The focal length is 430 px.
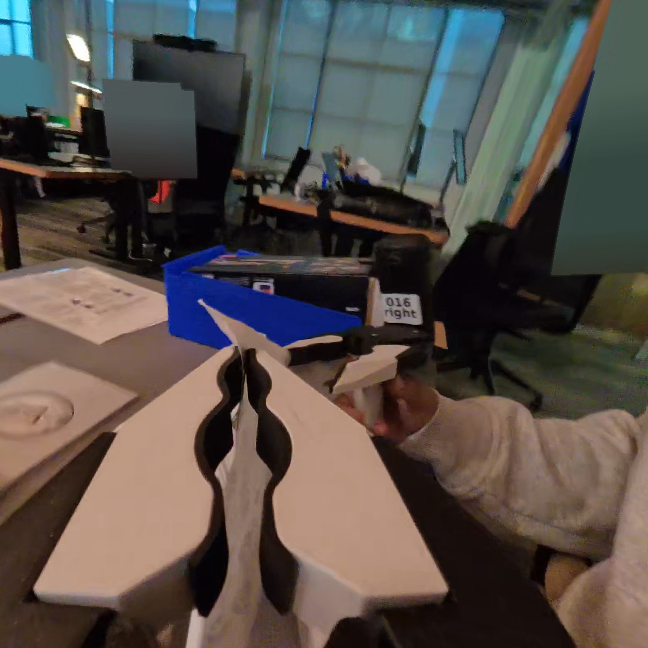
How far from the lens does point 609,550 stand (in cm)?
42.1

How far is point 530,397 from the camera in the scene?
2.615 metres

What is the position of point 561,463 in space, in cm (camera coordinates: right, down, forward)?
(22.0, 13.6, 43.6)

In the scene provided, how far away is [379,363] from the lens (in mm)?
324

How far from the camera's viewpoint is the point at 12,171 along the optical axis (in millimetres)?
2132

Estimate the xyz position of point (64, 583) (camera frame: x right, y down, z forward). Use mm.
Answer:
(-39, 39, 54)

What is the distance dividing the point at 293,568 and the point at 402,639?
1.8 cm

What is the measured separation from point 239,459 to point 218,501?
99mm

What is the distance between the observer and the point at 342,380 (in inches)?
11.63

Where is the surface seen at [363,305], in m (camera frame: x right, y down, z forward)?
(0.048, -0.018, 0.609)

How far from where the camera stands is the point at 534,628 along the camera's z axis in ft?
0.197

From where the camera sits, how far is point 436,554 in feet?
0.228

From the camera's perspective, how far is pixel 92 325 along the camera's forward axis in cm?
59.2

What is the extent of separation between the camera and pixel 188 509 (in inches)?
2.77

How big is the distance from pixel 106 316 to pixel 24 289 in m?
0.164
